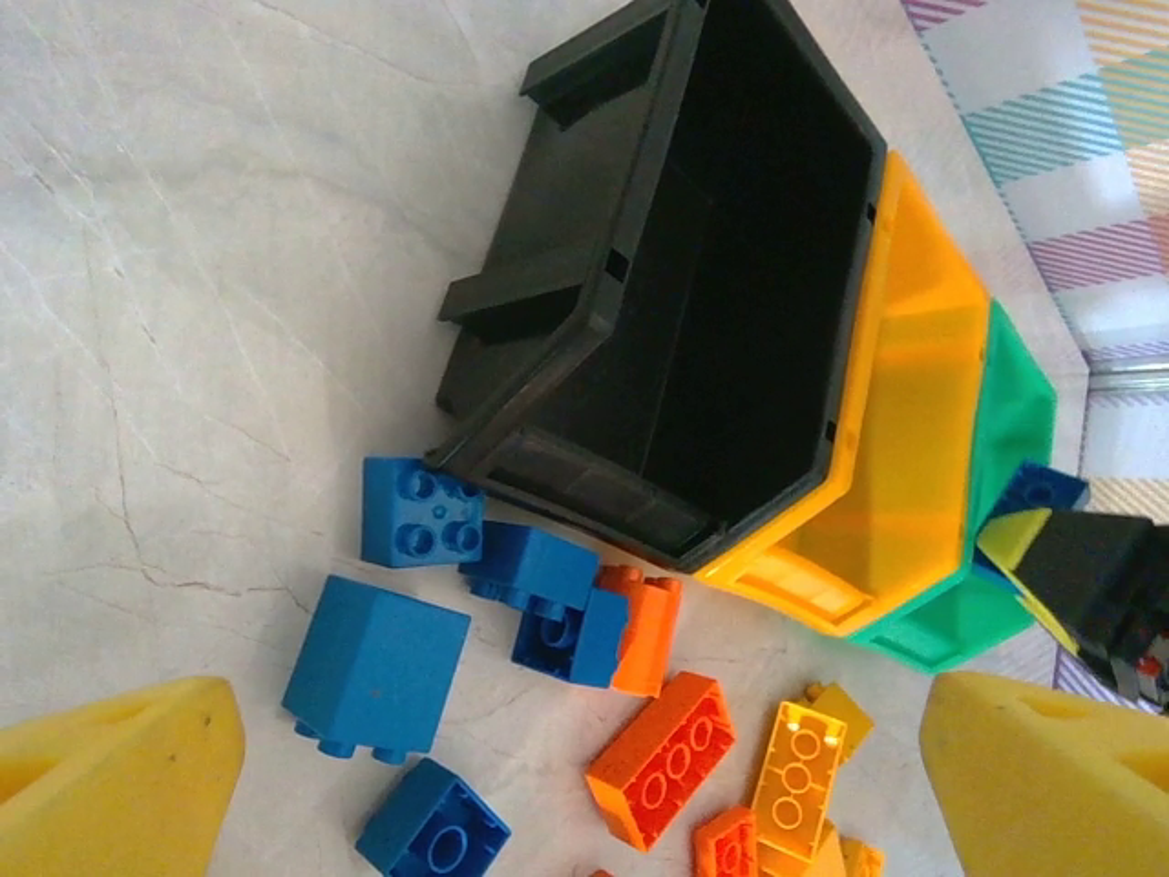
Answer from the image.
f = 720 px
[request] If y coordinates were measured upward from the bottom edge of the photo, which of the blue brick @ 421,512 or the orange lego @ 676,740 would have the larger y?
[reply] the blue brick
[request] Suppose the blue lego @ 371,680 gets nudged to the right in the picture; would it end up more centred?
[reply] yes
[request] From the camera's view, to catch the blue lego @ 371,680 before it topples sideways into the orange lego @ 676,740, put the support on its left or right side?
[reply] right
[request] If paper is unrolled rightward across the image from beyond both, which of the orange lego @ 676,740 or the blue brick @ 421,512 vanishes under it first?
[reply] the blue brick
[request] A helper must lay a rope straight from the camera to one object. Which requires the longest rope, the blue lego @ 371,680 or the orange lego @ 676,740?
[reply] the orange lego
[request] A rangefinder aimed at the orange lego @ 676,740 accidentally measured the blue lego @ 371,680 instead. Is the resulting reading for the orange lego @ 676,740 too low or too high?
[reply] too low
